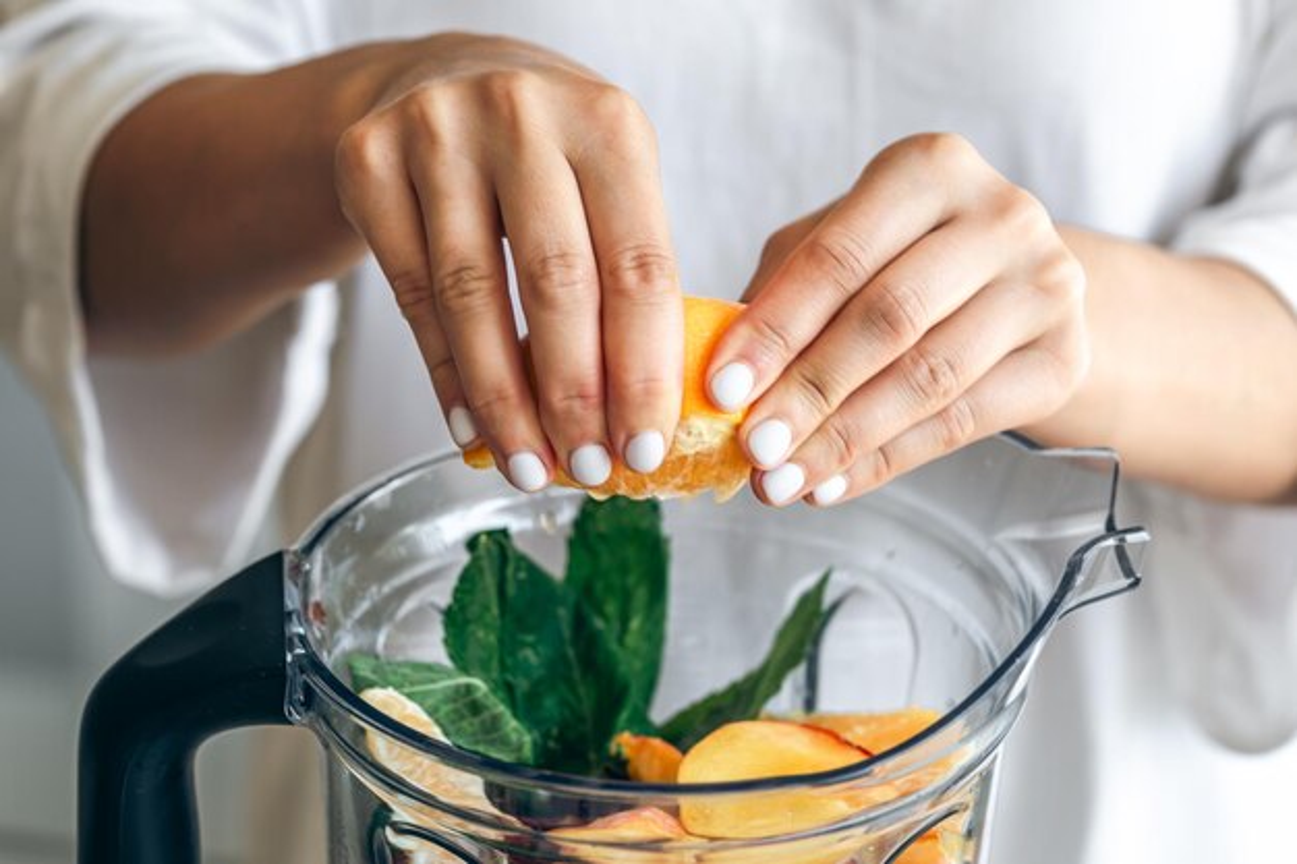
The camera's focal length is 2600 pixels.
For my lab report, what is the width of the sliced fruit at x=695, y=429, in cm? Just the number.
5.9

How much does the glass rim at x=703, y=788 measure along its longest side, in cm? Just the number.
18.6

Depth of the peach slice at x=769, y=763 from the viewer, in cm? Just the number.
59.6

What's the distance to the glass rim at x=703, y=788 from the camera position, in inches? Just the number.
21.4

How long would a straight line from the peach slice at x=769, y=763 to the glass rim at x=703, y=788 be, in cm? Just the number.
5.5

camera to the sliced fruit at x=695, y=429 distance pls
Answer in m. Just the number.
0.615

